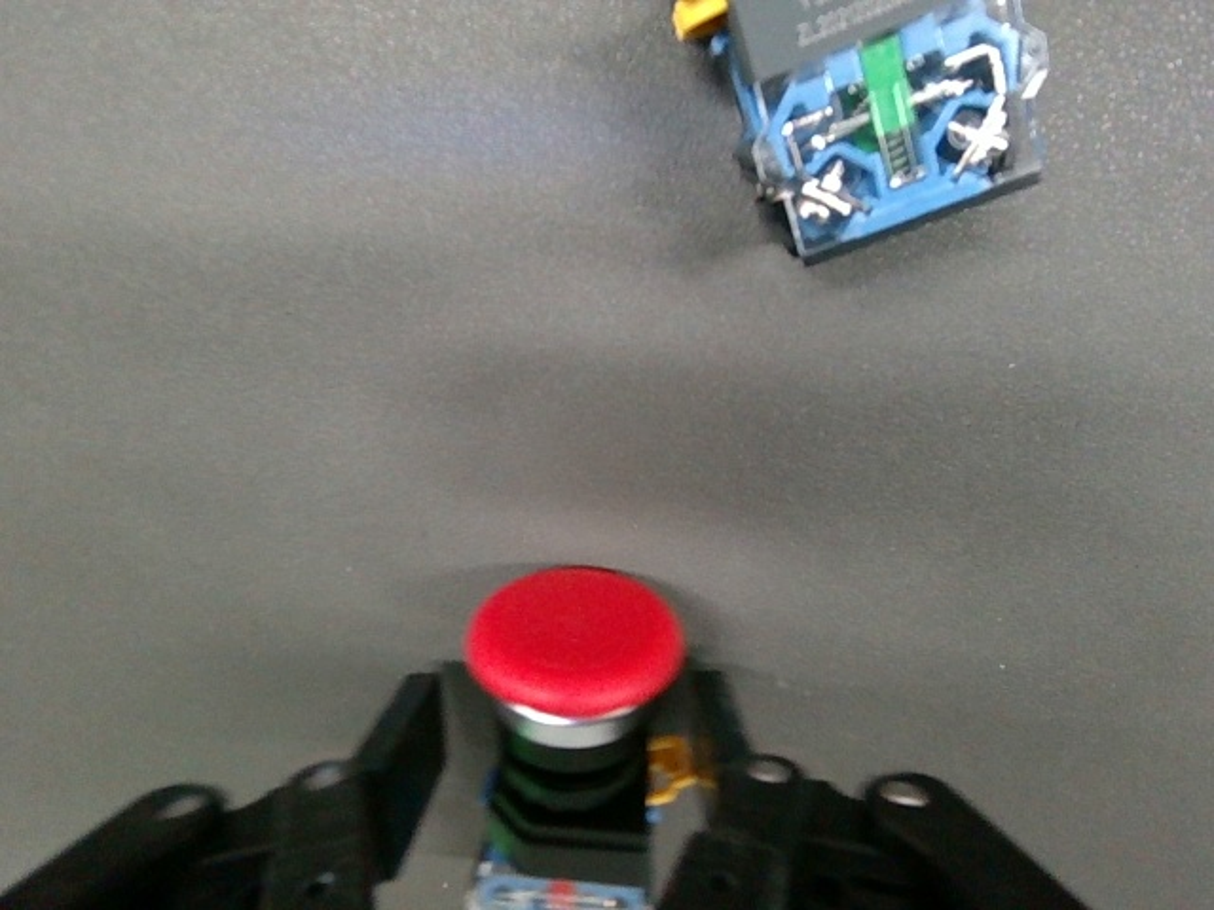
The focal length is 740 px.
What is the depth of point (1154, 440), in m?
0.133
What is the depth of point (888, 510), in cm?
14.1
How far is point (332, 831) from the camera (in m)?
0.096
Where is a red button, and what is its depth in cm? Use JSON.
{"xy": [571, 643], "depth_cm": 12.9}
